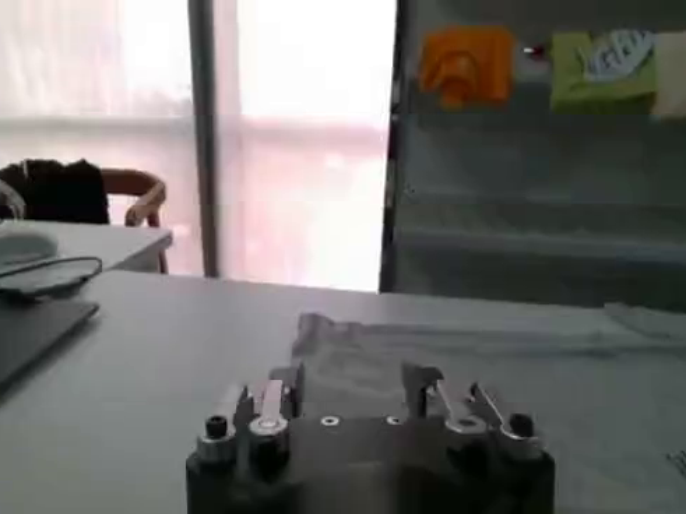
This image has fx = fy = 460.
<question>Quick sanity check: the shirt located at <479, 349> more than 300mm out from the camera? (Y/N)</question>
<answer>Y</answer>
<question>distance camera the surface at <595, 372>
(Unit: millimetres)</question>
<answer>398mm</answer>
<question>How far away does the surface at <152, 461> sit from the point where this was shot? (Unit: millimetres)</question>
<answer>277mm</answer>
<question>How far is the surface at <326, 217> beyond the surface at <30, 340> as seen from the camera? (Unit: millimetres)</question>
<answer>1284mm</answer>
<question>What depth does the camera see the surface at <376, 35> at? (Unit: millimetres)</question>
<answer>1466mm</answer>
